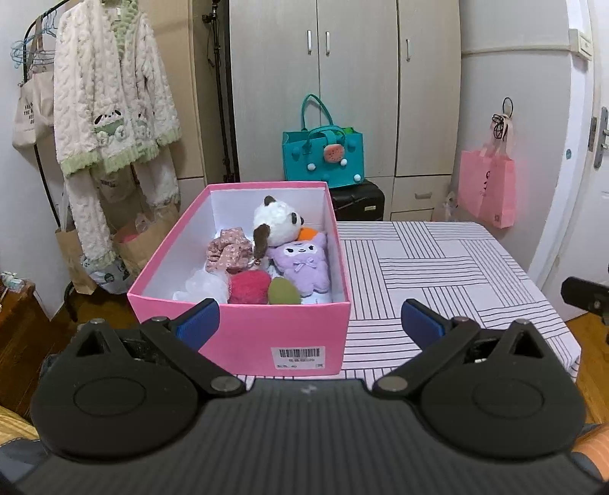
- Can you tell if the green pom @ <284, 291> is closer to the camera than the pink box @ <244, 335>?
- no
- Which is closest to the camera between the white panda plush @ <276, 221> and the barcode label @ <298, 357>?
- The barcode label is nearer.
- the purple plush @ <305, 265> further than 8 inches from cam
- yes
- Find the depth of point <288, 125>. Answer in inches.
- The depth is 41.4 inches.
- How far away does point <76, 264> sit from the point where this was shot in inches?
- 38.2 inches.
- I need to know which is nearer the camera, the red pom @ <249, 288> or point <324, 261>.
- Pretty sure it's the red pom @ <249, 288>.
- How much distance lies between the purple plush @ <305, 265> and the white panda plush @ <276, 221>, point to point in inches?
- It's about 2.9 inches.
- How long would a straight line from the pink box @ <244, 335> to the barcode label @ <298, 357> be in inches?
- Close to 2.2 inches.
